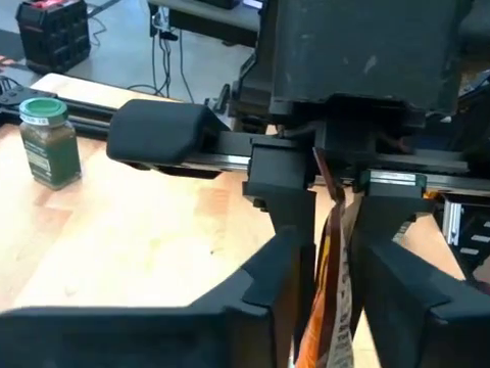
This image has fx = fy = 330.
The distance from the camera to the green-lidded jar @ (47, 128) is 14.7 in.
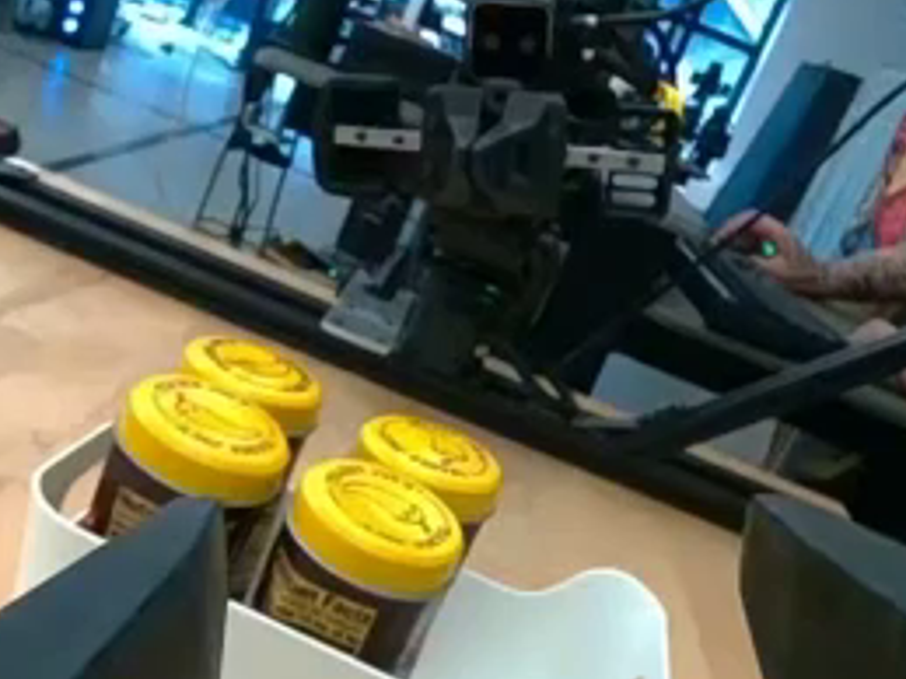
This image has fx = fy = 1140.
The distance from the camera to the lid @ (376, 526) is 11.7 in.
